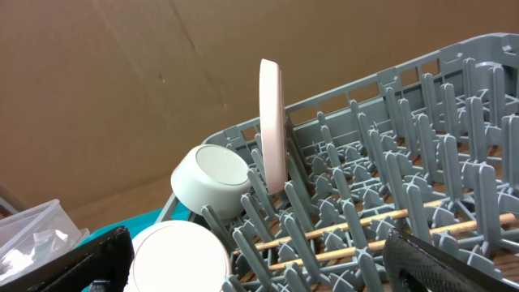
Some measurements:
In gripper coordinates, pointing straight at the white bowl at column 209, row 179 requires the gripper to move down.
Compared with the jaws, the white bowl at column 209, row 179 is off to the left.
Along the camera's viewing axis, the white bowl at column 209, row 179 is 0.336 metres out.
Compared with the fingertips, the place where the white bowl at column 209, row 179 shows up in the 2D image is higher.
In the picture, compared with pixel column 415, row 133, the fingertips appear lower.
